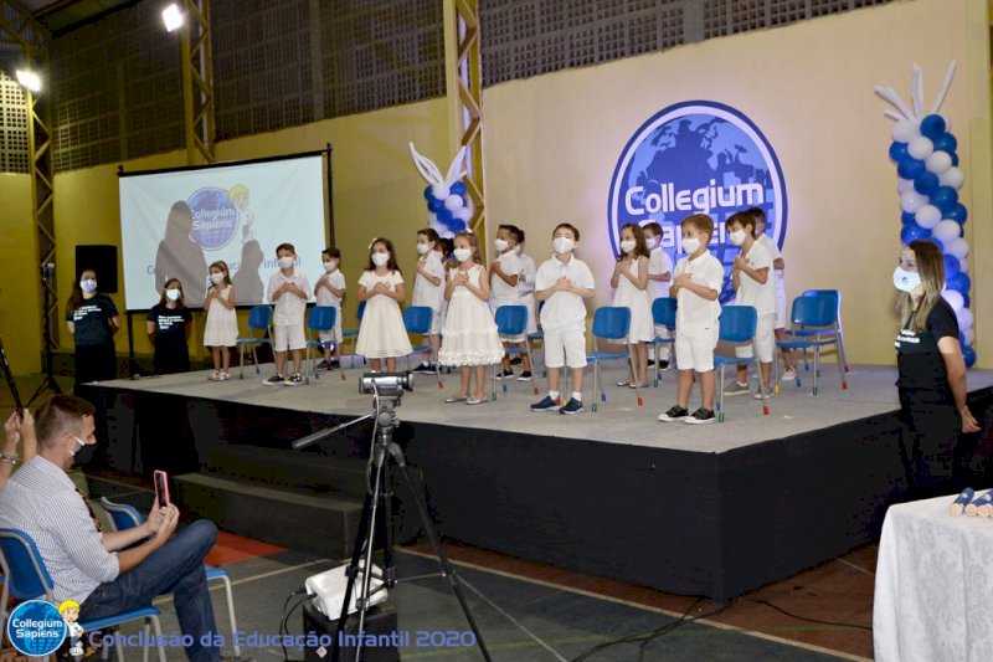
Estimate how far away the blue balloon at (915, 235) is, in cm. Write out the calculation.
Endpoints: (900, 237), (931, 231)
True size ≈ 24.8 cm
Size in pixels = √((931 - 900)² + (237 - 231)²) = 32 px
Focal length ≈ 970 px
Depth = focal length · true size / size in pixels = 970 · 24.8 / 32 = 751.8 cm
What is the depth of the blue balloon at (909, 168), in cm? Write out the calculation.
Endpoints: (896, 169), (925, 169)
True size ≈ 23.1 cm
Size in pixels = 925 - 896 = 29 px
Depth = focal length · true size / size in pixels = 970 · 23.1 / 29 = 772.7 cm
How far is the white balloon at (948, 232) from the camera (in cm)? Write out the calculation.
Endpoints: (933, 238), (958, 223)
True size ≈ 22.4 cm
Size in pixels = √((958 - 933)² + (238 - 223)²) = 29 px
Depth = focal length · true size / size in pixels = 970 · 22.4 / 29 = 749.2 cm
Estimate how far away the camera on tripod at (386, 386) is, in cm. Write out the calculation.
Endpoints: (359, 384), (413, 384)
True size ≈ 19.4 cm
Size in pixels = 413 - 359 = 54 px
Depth = focal length · true size / size in pixels = 970 · 19.4 / 54 = 348.5 cm
